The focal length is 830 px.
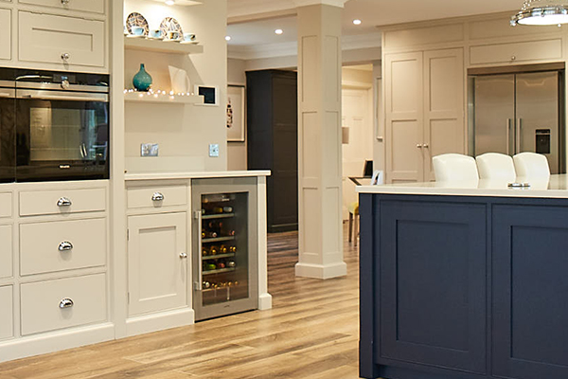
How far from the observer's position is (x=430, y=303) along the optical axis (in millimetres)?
3750

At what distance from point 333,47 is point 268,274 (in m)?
2.13

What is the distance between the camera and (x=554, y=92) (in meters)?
8.06

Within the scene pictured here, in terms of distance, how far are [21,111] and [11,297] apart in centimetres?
98

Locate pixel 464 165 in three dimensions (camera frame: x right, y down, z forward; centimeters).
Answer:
(89, -12, 407)

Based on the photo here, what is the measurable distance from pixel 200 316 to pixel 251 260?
21.3 inches

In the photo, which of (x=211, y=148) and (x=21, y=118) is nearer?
(x=21, y=118)

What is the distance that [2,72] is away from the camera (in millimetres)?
4332

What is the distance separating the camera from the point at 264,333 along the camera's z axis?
16.5 feet

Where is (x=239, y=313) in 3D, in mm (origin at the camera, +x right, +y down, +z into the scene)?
(-297, 834, 5672)

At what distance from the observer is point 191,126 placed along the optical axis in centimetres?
599

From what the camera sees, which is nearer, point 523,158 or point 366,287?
point 366,287

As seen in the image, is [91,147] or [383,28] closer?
[91,147]

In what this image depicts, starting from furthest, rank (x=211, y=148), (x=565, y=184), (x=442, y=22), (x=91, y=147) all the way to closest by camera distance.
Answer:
(x=442, y=22)
(x=211, y=148)
(x=91, y=147)
(x=565, y=184)

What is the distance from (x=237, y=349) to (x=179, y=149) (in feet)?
5.88

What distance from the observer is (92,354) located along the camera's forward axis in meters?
4.51

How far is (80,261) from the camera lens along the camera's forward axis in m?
4.68

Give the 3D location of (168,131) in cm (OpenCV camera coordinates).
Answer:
(-81, -41, 582)

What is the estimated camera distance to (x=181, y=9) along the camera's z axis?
5.94 meters

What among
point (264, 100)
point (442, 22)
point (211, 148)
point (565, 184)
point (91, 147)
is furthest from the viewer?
point (264, 100)

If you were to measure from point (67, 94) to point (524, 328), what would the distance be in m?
2.73

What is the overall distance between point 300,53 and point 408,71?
2.03 meters

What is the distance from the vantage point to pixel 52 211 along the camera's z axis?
14.9 ft
